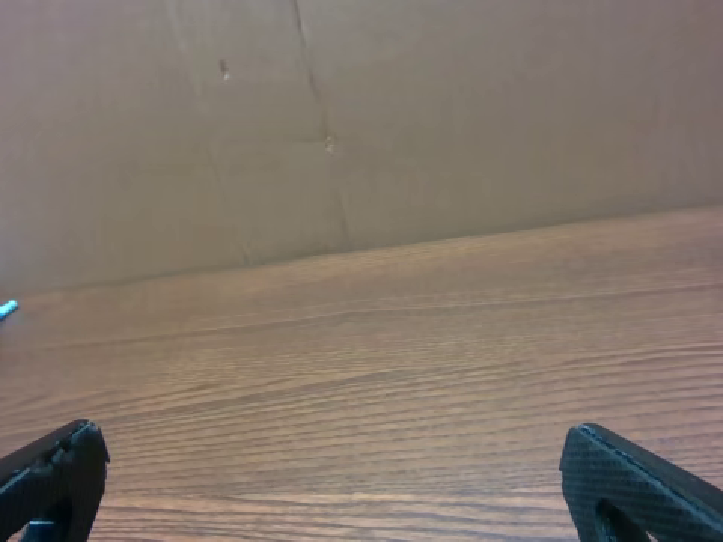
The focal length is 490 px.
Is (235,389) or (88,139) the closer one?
(235,389)

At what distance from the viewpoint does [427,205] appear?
0.630 m

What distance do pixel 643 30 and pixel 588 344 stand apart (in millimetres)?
355

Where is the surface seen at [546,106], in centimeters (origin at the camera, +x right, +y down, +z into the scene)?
(20.9, -18.8, 56.7)

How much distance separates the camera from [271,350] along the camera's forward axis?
0.473 metres

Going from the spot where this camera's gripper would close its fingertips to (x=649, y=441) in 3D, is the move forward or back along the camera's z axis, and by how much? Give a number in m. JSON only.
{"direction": "forward", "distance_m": 0.214}

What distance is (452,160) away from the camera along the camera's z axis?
0.602 m

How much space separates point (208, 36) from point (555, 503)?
562 millimetres

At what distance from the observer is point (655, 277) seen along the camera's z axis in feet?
1.538

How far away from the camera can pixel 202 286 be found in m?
0.637

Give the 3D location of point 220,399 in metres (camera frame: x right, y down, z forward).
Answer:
(-0.123, 0.112, 0.418)

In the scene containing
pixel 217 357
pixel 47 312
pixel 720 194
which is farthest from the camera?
pixel 47 312

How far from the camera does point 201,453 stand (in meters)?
0.362

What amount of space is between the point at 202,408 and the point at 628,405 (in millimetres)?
324

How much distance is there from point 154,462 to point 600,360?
34.9 centimetres

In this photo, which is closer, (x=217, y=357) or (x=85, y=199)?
(x=217, y=357)

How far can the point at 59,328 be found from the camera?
1.972ft

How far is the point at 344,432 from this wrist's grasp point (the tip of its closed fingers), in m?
0.278

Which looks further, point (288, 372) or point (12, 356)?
point (12, 356)

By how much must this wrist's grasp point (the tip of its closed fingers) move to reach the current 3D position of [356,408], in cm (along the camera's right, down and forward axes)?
(0.1, 7.3, 28.5)

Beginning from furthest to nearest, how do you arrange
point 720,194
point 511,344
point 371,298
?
point 720,194
point 371,298
point 511,344

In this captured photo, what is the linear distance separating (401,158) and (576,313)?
0.278 meters

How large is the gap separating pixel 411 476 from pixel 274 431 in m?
0.115

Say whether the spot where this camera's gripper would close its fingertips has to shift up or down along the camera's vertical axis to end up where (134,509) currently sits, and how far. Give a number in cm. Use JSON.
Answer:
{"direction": "down", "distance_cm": 13.0}

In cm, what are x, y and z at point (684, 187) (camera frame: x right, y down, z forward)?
(38.1, -9.9, 59.5)

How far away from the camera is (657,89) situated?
551 millimetres

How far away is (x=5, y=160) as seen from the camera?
2.081 feet
